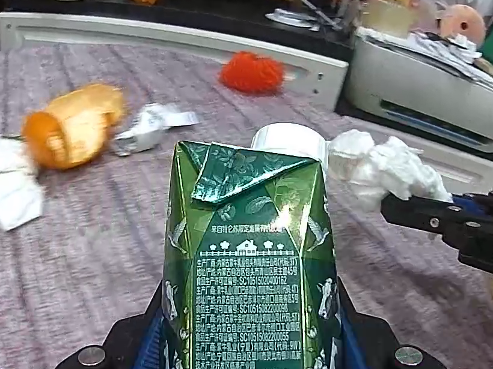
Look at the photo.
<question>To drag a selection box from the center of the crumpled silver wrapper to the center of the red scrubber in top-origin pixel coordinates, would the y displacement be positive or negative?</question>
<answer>negative</answer>
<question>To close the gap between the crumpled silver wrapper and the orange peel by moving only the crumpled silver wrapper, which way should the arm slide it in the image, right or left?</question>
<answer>left</answer>
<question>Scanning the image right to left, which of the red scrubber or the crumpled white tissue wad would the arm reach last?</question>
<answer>the red scrubber</answer>
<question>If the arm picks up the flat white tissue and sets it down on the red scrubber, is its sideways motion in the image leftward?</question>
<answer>no</answer>
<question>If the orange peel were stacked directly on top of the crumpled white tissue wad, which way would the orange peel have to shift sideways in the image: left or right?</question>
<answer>right</answer>
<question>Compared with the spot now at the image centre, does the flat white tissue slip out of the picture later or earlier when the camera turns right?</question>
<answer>earlier</answer>
